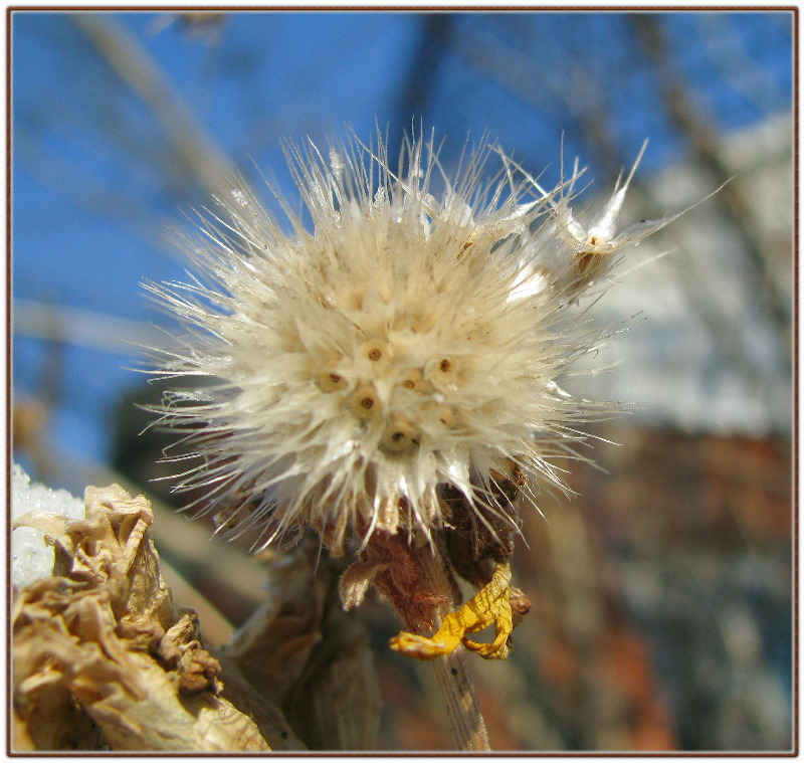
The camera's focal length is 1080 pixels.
depth of the dried plant stem @ (454, 669)
A. 60 mm
B. 121 mm
C. 85 mm
Answer: A
How far is pixel (573, 279) from where the picture was taken?
A. 63 mm
B. 39 mm
Answer: A
Say the depth of the yellow petal.
A. 151 mm
B. 94 mm
C. 59 mm
D. 36 mm
Answer: C
Could you work out the distance between the yellow petal @ (468, 623) and the dried plant stem @ (454, 669)?
Answer: 3 mm
Could you estimate how far pixel (536, 315) is from the camera?
A. 24 mm
B. 61 mm
C. 98 mm
D. 38 mm
Answer: B
Distance of the sunlit fluff from the lens?
A. 116 mm
B. 59 mm
C. 231 mm
Answer: B
Could you work out the distance between the sunlit fluff @ (386, 343) and pixel (316, 426)?
Answer: 6 mm
